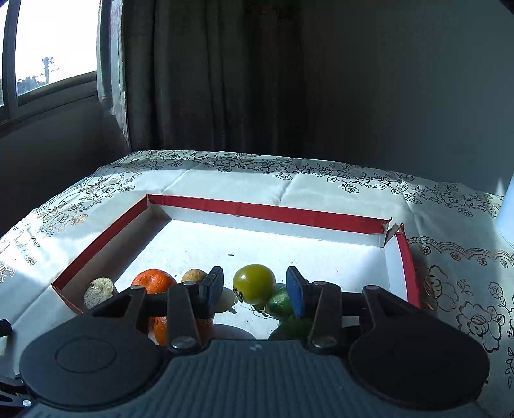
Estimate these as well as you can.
Between the yellow-green round fruit at pixel (254, 284) and the red box at pixel (263, 211), which is nearer the lens? Use a full sentence.
Answer: Between the red box at pixel (263, 211) and the yellow-green round fruit at pixel (254, 284), the one closer to the camera is the yellow-green round fruit.
Can you estimate how wide the yellow-green round fruit at pixel (254, 284) actually is? Use a full sentence.
Answer: The width across the yellow-green round fruit at pixel (254, 284) works out to 1.4 inches.
Find the distance between the red box at pixel (263, 211) and the yellow-green round fruit at pixel (254, 284). Use a full sentence.
Answer: Taking depth into account, the red box at pixel (263, 211) and the yellow-green round fruit at pixel (254, 284) are 4.3 inches apart.
